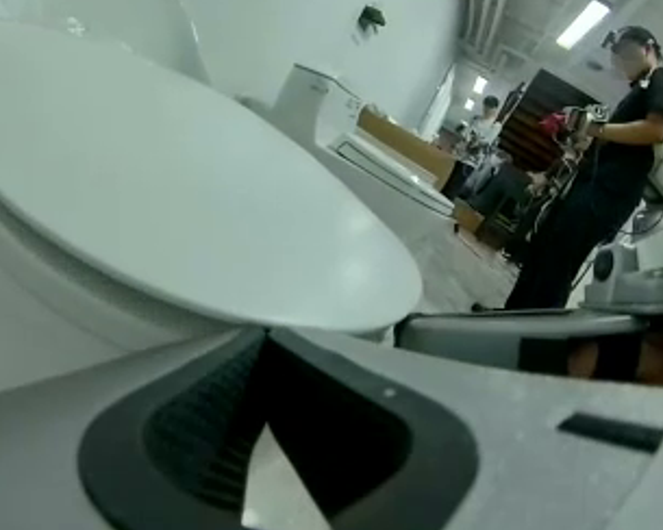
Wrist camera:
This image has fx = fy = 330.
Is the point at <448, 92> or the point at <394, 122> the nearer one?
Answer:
The point at <394, 122>
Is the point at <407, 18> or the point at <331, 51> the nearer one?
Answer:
The point at <331, 51>
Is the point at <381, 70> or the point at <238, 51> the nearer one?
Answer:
The point at <238, 51>
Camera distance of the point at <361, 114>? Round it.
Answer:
2.4 m
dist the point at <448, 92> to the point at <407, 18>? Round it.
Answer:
3.5 m
